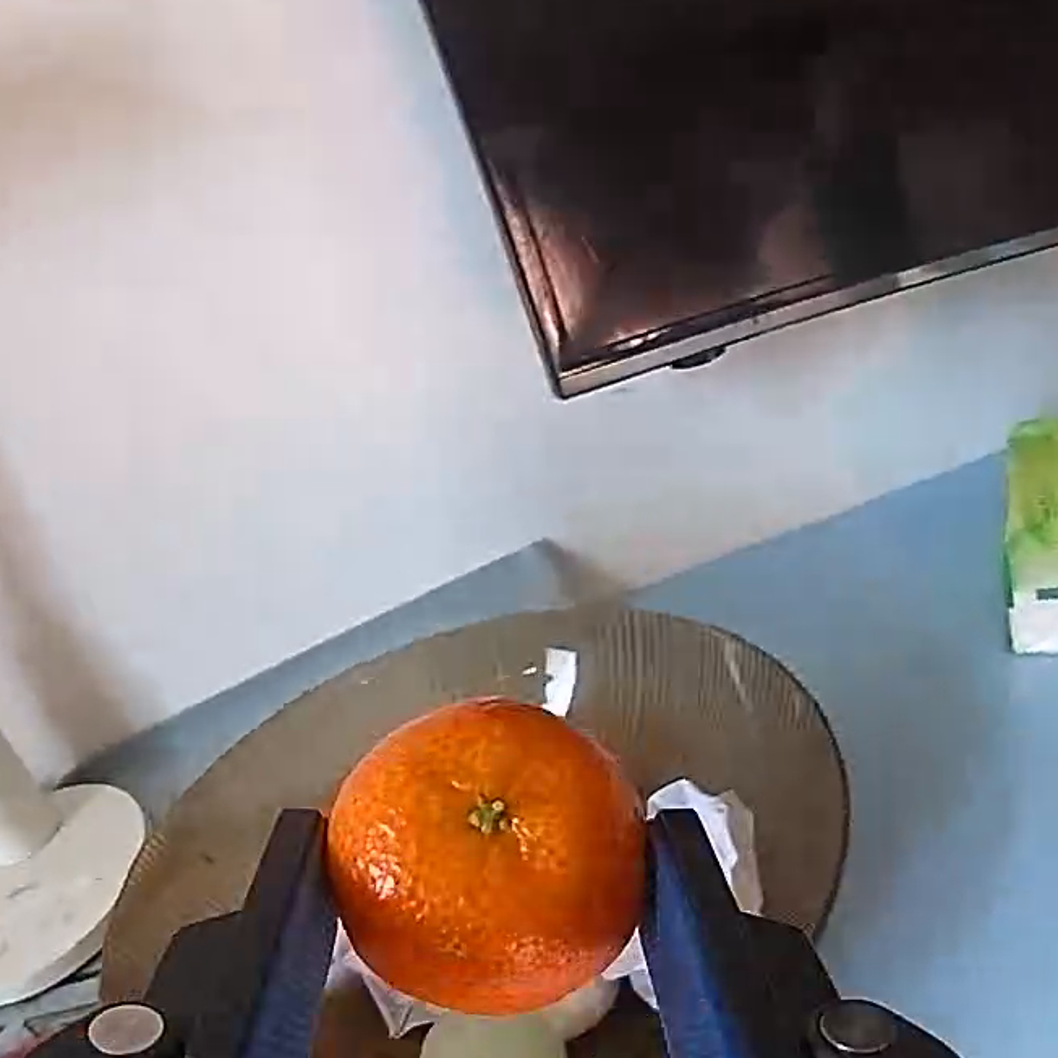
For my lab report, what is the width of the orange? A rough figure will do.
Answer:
4 centimeters, roughly.
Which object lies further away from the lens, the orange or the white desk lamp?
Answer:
That's the white desk lamp.
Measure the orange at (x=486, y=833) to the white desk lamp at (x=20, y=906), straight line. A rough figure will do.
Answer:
Roughly 45 centimeters.
